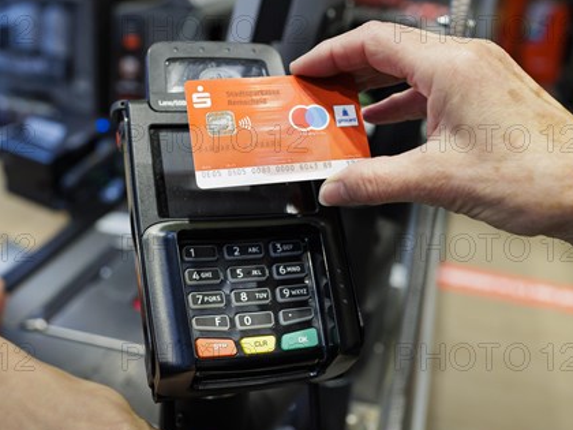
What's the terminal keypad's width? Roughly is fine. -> around 64 mm
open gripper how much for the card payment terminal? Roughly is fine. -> around 99 mm
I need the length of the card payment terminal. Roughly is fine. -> around 169 mm
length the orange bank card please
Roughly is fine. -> around 84 mm
